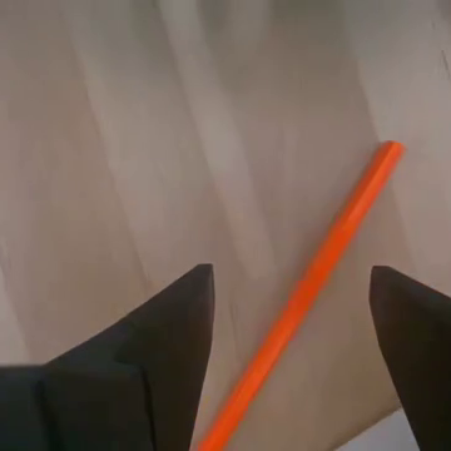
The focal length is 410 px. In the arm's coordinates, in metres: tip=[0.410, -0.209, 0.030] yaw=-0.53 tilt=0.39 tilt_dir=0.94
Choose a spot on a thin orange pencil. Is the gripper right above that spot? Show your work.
Thin orange pencil: pixel (311, 282)
Going straight down, the gripper lands at: (274, 279)
Error right in the image ≈ 0.012 m
Error up in the image ≈ -0.001 m
Image right, in the arm's axes = (cos(yaw), sin(yaw)) = (cos(-0.53), sin(-0.53)) = (0.863, -0.506)
Image up, in the arm's axes = (-sin(yaw), cos(yaw)) = (0.506, 0.863)
Move = error right × image right + error up × image up = 0.012 × (0.863, -0.506) + (-0.001) × (0.506, 0.863) = (0.010, -0.007) m
Target = tip + move = (0.410, -0.209) + (0.010, -0.007) = (0.420, -0.216) m
Length of the move = √(0.010² + (-0.007)²) = 0.012 m
Lined up (within 0.02 m)? 0.012 < 0.02, so yes
